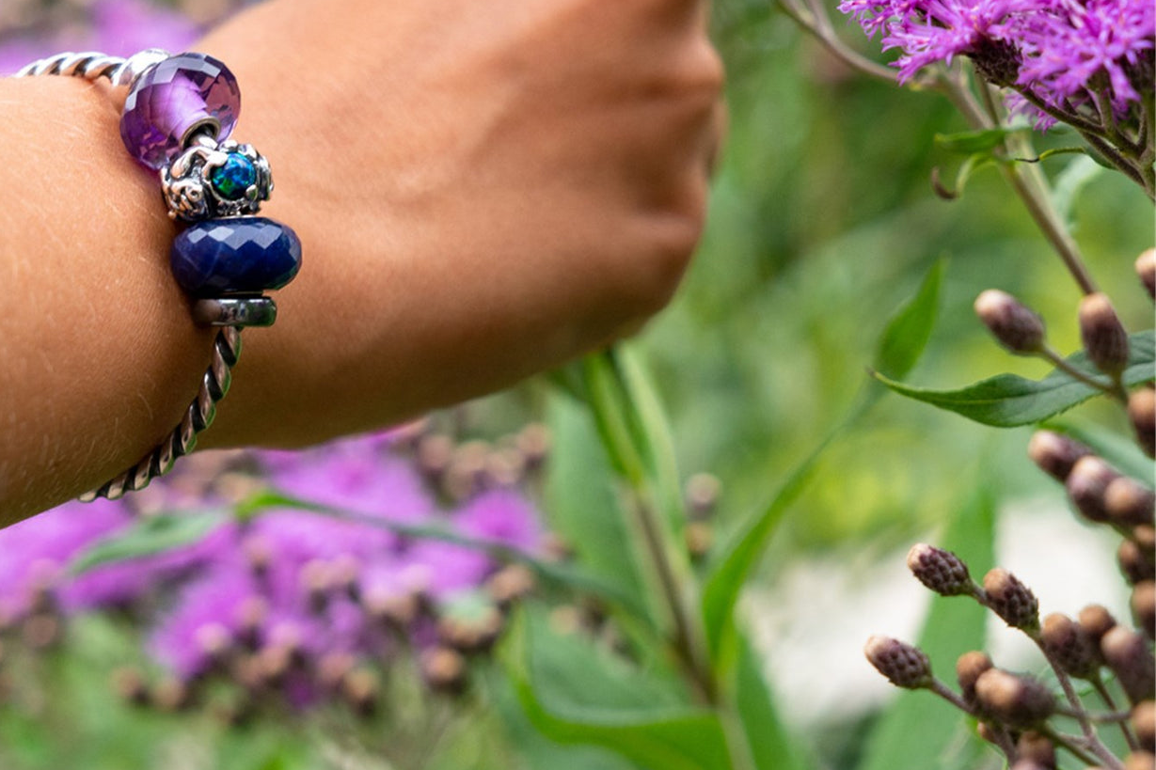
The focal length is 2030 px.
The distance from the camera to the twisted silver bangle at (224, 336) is 24 cm.
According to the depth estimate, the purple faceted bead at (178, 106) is 24 cm from the camera.
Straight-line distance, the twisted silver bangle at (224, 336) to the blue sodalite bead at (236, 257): 1 cm.
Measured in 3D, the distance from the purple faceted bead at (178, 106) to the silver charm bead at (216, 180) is 1 cm.
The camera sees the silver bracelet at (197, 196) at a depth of 24 cm.
